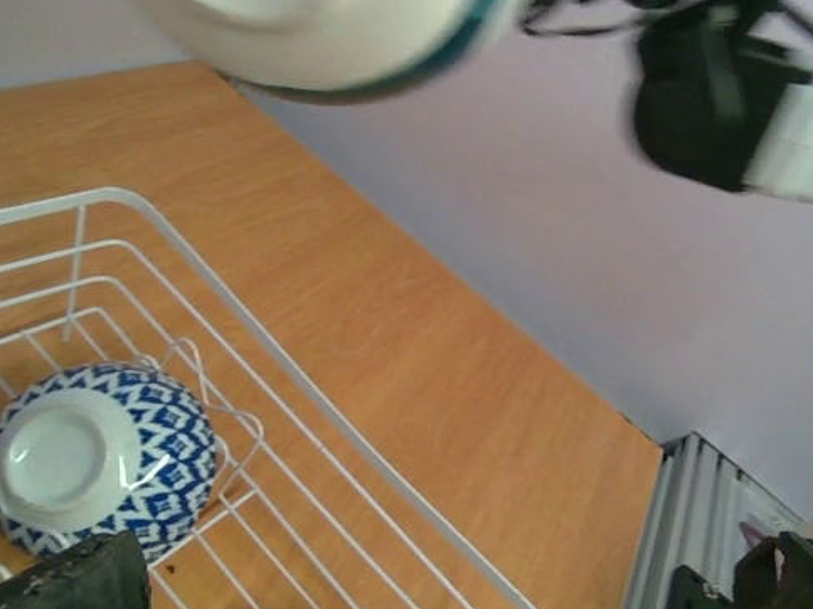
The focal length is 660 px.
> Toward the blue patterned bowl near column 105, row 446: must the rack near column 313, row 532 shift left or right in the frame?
left
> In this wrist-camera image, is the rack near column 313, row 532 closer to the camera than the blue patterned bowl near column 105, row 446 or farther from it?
farther
